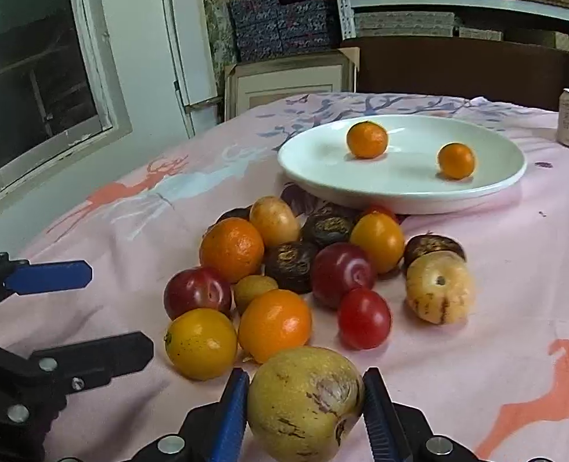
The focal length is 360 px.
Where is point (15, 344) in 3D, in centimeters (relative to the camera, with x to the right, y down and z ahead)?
(-21.6, 7.8, 21.5)

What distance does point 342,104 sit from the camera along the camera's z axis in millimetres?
693

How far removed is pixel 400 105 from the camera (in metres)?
0.648

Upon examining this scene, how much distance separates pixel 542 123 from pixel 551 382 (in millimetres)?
568

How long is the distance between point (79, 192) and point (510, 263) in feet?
4.537

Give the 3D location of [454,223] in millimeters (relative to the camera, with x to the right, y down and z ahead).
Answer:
(134, -9, 261)

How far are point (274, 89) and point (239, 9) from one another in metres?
0.532

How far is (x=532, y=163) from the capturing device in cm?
35.9

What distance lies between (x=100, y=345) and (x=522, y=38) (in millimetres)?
1504

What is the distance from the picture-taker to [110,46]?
118.2 centimetres

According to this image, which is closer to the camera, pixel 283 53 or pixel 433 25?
pixel 433 25

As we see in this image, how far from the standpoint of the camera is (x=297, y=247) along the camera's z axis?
235 mm

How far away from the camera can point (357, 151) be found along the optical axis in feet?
1.267

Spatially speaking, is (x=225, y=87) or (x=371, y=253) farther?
(x=225, y=87)

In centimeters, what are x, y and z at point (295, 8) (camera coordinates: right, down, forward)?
(3.0, -102.6, 140.7)

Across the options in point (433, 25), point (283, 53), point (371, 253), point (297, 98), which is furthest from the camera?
point (283, 53)

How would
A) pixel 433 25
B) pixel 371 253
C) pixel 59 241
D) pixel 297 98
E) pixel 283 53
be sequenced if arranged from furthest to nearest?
pixel 283 53
pixel 433 25
pixel 297 98
pixel 59 241
pixel 371 253

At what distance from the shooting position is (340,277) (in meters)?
0.191

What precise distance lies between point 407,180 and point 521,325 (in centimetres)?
20.0

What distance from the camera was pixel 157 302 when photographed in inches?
9.62

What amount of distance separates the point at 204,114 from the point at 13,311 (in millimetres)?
1531

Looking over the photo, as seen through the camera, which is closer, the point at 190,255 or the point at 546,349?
the point at 546,349

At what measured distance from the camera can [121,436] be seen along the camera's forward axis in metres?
0.135
